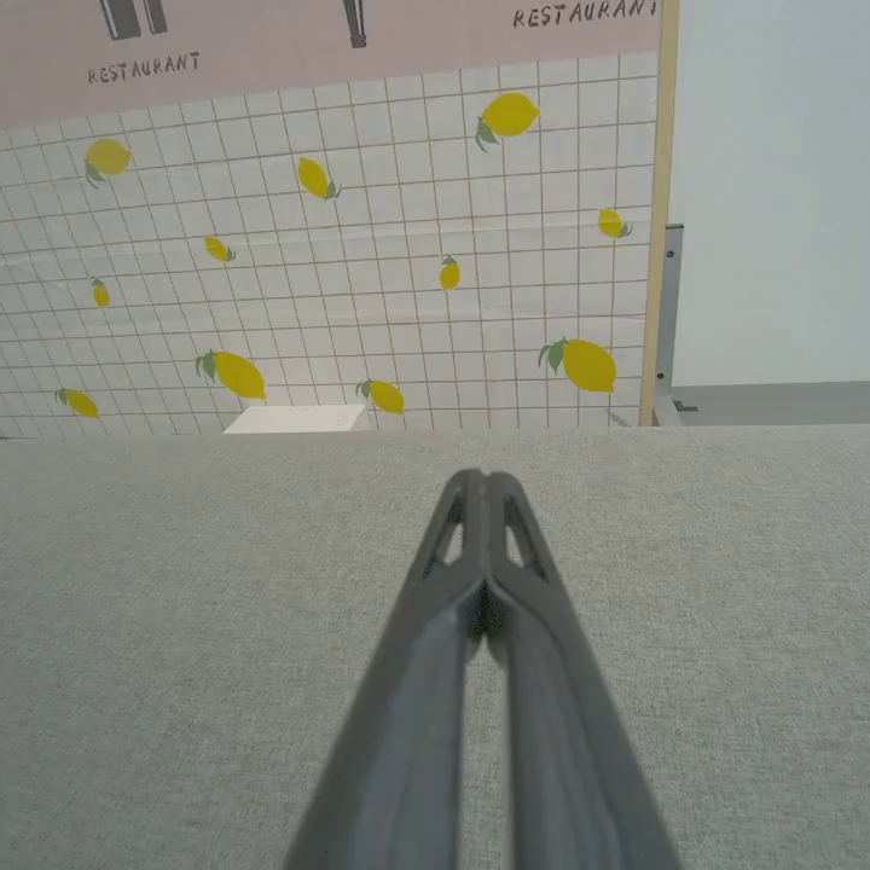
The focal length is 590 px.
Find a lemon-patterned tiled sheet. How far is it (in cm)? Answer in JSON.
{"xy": [352, 243], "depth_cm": 87.7}
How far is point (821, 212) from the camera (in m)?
0.919
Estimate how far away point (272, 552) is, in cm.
32.5
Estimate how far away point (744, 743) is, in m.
0.208
